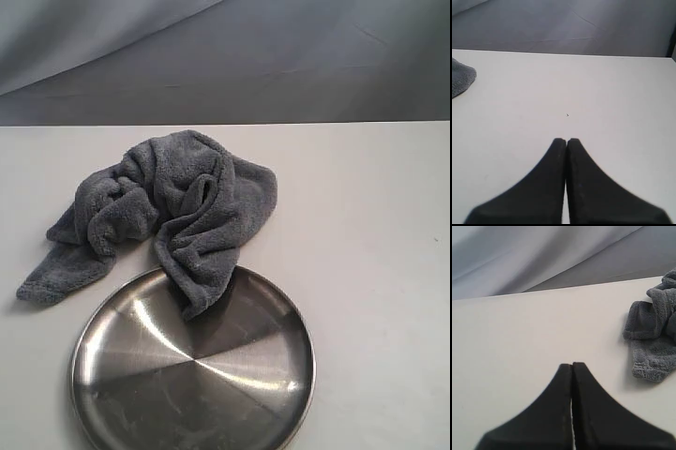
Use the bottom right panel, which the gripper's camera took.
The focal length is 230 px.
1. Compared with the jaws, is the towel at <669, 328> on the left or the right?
right
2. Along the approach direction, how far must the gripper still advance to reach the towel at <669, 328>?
28.1 cm
